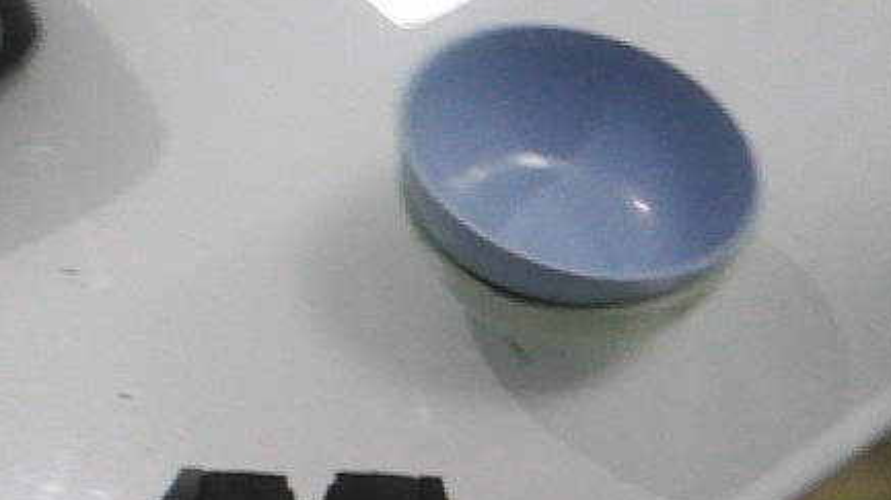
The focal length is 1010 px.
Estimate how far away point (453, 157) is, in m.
0.421
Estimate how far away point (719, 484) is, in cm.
37.0
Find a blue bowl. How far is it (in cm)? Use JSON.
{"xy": [579, 175], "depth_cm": 43.4}
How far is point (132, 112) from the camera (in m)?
0.522
